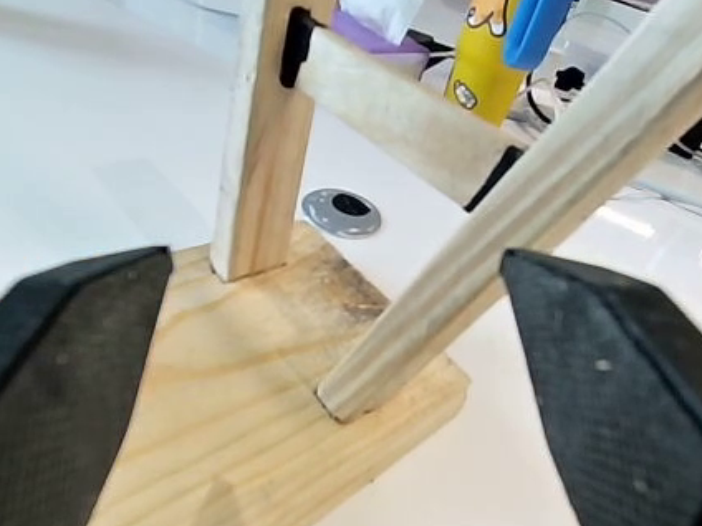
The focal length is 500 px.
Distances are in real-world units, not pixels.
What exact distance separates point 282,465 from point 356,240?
0.596ft

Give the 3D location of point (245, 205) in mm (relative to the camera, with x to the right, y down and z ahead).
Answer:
(-45, -24, 209)

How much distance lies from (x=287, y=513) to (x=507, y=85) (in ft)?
1.492

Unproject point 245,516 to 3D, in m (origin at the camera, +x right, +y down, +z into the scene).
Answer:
(-0.034, 0.081, 0.161)

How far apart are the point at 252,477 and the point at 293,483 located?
0.014 m

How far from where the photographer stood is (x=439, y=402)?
0.218 metres

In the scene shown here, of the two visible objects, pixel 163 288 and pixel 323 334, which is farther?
pixel 323 334

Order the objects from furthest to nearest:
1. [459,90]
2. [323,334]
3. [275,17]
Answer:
[459,90] > [323,334] > [275,17]

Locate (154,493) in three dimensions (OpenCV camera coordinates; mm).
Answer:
(-62, 73, 158)

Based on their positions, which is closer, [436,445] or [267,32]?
[267,32]

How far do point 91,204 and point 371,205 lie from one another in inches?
7.38

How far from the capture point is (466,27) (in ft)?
1.608

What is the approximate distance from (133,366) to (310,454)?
0.110 metres

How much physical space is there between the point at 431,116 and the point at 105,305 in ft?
0.366

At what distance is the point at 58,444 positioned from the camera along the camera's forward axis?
0.217 feet

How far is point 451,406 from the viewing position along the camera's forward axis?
224mm

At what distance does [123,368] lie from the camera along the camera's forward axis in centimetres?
8.3

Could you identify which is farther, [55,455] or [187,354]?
[187,354]

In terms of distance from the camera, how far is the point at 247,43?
0.173 metres

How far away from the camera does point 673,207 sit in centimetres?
51.5

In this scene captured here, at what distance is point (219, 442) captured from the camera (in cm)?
17.6

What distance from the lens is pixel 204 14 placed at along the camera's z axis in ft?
2.156

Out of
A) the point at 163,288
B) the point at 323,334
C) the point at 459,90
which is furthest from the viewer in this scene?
the point at 459,90
